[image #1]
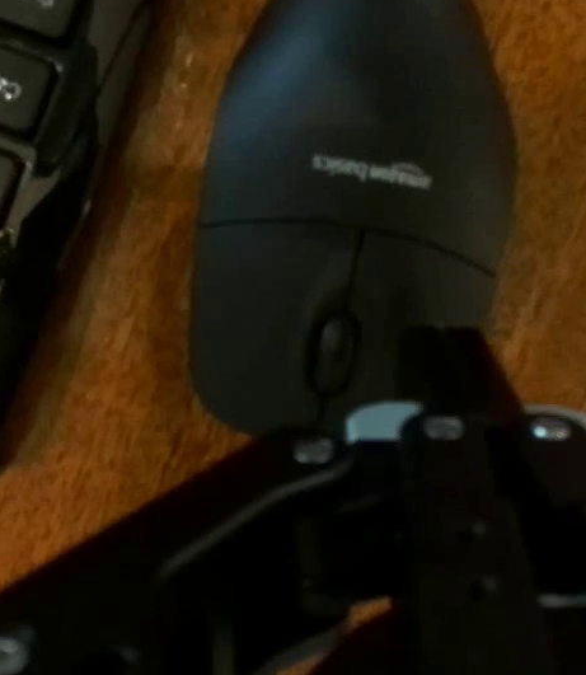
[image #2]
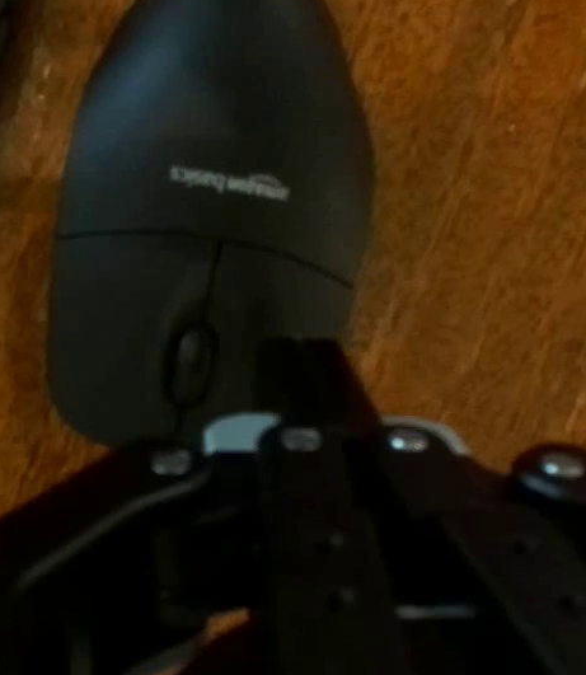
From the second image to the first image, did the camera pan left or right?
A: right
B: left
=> B
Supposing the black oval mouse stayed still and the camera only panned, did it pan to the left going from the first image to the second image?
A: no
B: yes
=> A
